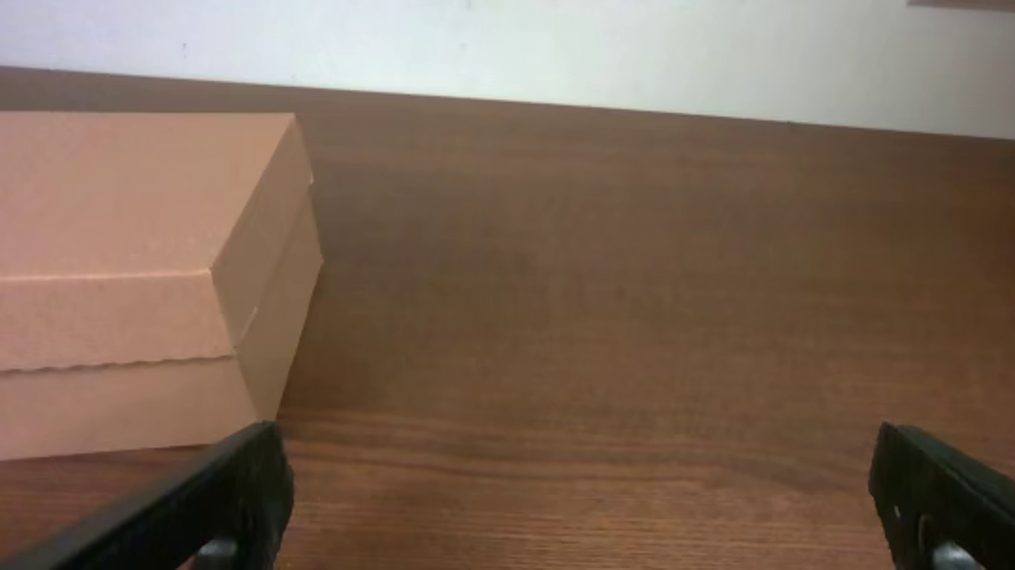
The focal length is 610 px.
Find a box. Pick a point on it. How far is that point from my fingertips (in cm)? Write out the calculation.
Where the fingertips would meet: at (584, 453), depth ≈ 9.5 cm
Box: at (153, 243), depth ≈ 22.4 cm
Ahead = object depth − fingertip depth = 22.4 − 9.5 = 12.9 cm
Right of the fingertips ≈ -15.9 cm
Down from the fingertips ≈ -3.0 cm
Distance = √(ahead² + right² + down²) = √(12.9² + (-15.9)² + (-3.0)²) = 20.7 cm
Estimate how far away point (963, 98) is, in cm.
62.8
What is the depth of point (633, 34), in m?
0.582
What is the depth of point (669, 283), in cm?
39.9
